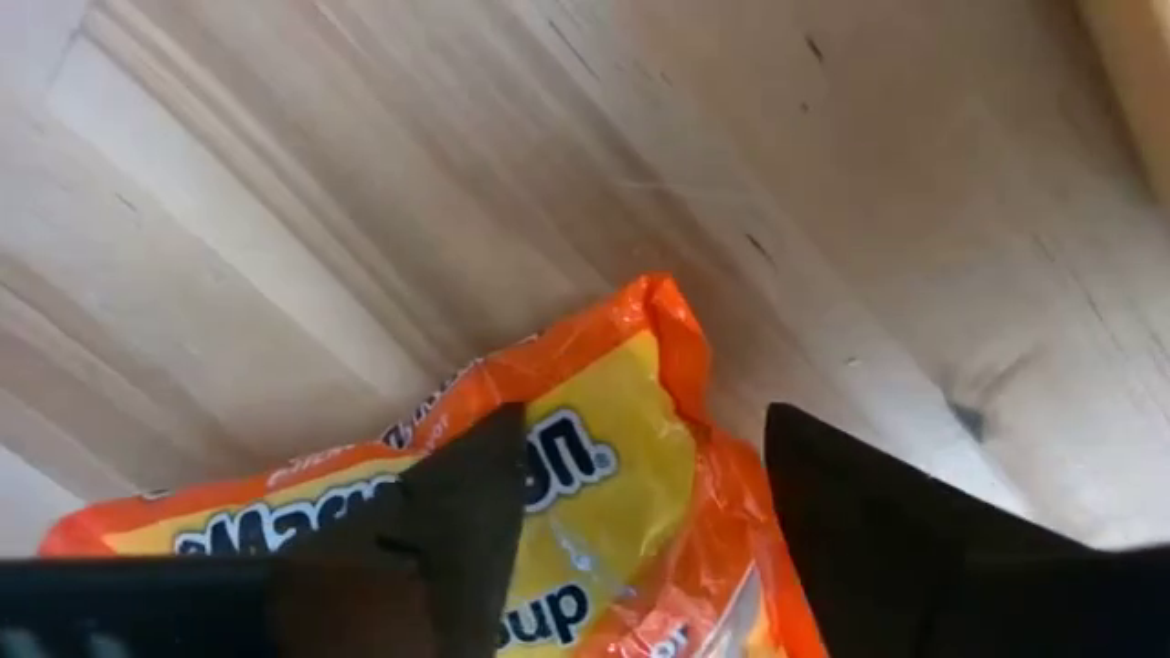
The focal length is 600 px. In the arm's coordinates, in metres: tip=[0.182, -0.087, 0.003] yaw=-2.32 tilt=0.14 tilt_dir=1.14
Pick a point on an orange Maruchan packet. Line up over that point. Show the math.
Orange Maruchan packet: pixel (655, 574)
Going straight down, the gripper lands at: (655, 432)
Gap right in the image ≈ 0.002 m
Gap up in the image ≈ -0.015 m
Image right, in the arm's axes = (cos(yaw), sin(yaw)) = (cos(-2.32), sin(-2.32)) = (-0.681, -0.732)
Image up, in the arm's axes = (-sin(yaw), cos(yaw)) = (0.732, -0.681)
Move = gap right * image right + gap up * image up = 0.002 * (-0.681, -0.732) + (-0.015) * (0.732, -0.681) = (-0.012, 0.009) m
Goal = tip + move = (0.182, -0.087) + (-0.012, 0.009) = (0.170, -0.078) m
Distance to move = sqrt((-0.012)^2 + 0.009^2) = 0.015 m
Lined up before the move (within 0.02 m)? 0.015 < 0.02, so yes
